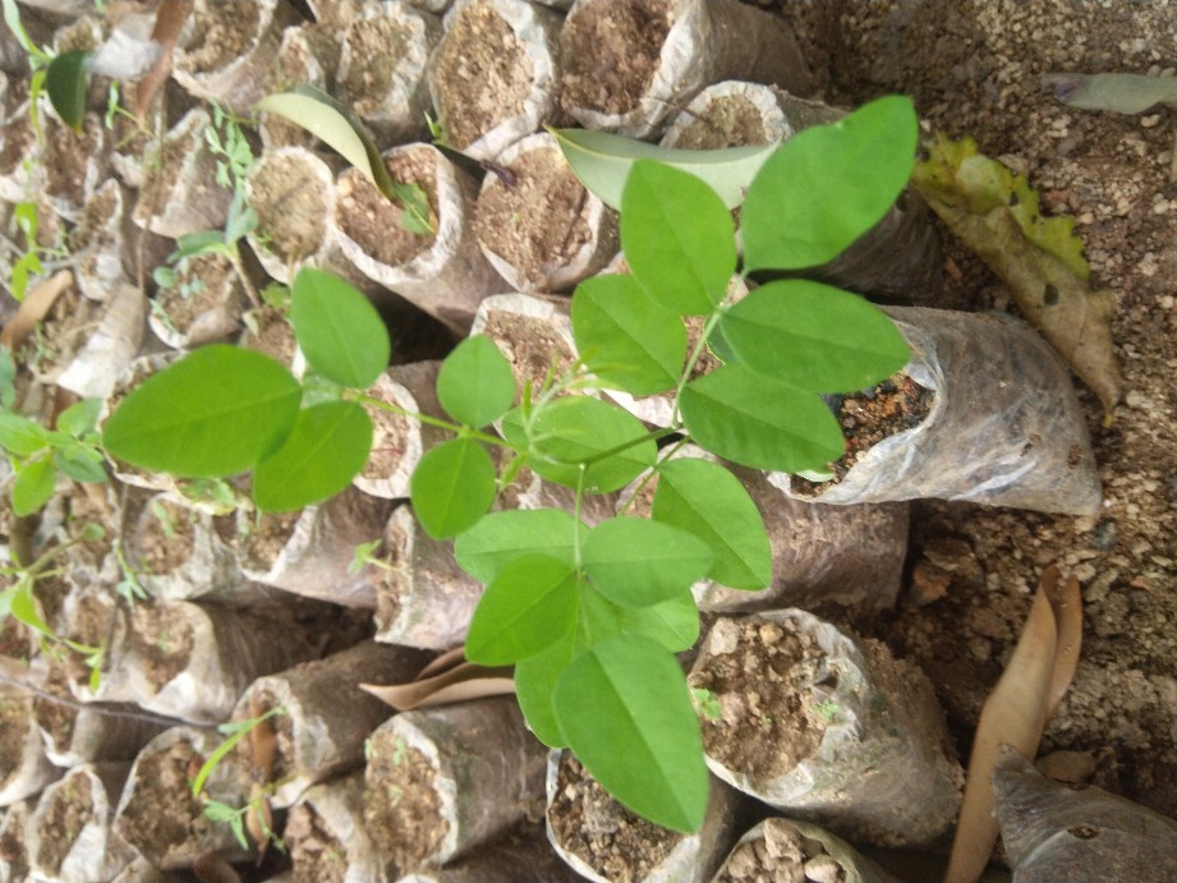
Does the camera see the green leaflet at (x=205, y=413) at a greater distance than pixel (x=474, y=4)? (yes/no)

No.

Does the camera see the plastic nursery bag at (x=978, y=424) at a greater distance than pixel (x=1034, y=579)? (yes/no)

No.

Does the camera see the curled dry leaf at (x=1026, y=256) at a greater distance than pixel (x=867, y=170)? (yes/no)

Yes.

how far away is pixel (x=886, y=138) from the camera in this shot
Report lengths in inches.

12.0

